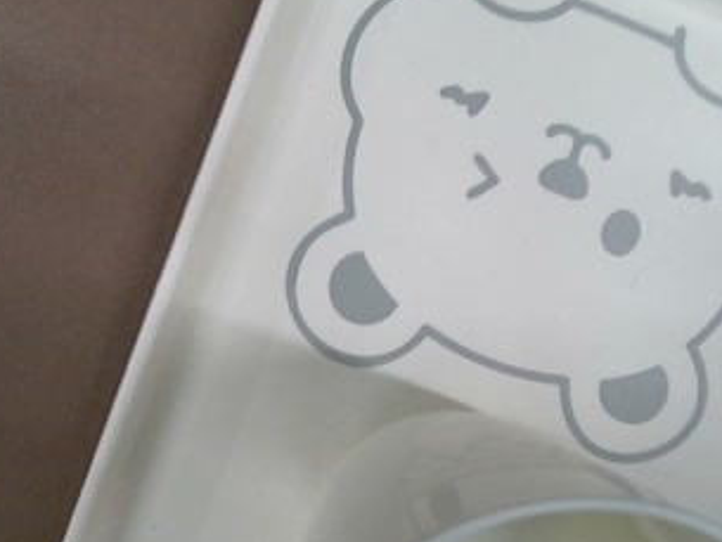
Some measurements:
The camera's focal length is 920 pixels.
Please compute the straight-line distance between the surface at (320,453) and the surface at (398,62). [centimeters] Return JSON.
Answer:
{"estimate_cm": 8.2}
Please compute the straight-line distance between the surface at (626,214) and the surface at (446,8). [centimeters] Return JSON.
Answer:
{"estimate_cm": 5.7}
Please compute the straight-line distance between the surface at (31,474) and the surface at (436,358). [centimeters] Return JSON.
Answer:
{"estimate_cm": 8.9}
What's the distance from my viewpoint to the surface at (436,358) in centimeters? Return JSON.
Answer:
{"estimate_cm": 19.3}
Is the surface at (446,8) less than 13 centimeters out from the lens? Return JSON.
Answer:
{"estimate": false}
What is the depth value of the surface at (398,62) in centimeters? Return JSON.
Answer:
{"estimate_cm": 18.9}
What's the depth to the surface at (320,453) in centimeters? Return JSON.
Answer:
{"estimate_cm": 19.2}
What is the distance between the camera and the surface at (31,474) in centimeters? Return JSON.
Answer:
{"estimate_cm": 19.2}
